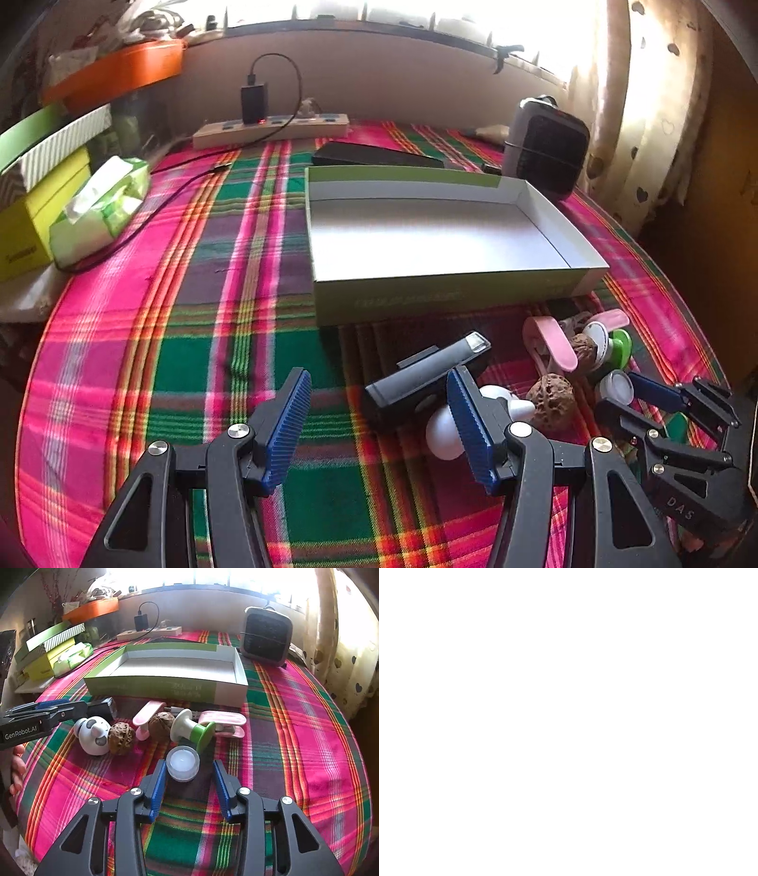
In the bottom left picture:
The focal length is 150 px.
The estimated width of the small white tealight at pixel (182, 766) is 1.0 inches.
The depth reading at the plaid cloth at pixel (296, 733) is 6.0 inches.
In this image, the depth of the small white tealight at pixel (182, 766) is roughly 4.4 inches.
